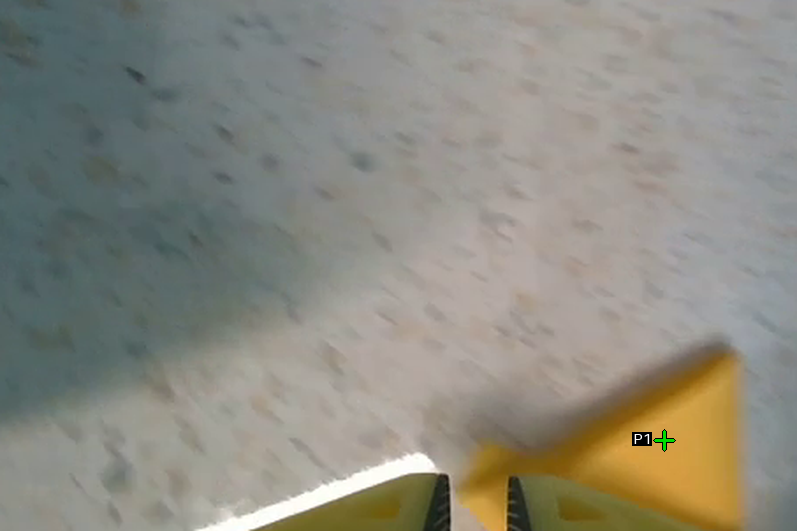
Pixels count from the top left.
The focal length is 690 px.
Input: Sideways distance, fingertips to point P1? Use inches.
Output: right by 1.8
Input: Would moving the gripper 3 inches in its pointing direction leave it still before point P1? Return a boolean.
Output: False
